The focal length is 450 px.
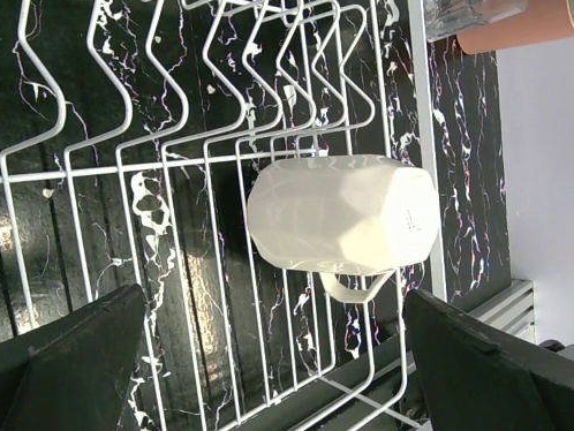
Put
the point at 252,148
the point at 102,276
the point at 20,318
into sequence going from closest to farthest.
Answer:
the point at 20,318 → the point at 102,276 → the point at 252,148

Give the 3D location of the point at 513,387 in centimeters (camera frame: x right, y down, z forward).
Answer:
(4.2, 3.2, 8.1)

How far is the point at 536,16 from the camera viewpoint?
502 millimetres

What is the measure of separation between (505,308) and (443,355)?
0.642 m

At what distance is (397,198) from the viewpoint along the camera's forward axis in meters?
0.258

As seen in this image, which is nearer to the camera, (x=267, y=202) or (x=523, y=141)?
(x=267, y=202)

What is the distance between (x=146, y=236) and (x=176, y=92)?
0.328 ft

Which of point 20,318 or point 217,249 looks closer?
point 20,318

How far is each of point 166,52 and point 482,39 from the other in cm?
42.6

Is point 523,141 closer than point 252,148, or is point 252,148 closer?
point 252,148

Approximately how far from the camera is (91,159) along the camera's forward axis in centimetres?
27.2

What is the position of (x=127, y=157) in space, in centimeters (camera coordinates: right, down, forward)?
(-10.2, -3.7, 28.7)

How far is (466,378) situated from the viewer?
101mm

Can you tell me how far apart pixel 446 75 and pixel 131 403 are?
50.4 cm

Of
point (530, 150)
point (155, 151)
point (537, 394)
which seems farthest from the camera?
point (530, 150)

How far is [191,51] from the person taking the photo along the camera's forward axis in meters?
0.321

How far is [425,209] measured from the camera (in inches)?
10.86

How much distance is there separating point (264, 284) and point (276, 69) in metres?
0.175

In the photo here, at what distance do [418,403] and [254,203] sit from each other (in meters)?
0.326

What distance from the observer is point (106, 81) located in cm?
27.9

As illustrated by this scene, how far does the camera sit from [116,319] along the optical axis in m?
0.119

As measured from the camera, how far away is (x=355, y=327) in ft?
1.441

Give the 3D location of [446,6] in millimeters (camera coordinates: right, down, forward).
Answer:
(167, -219, 479)
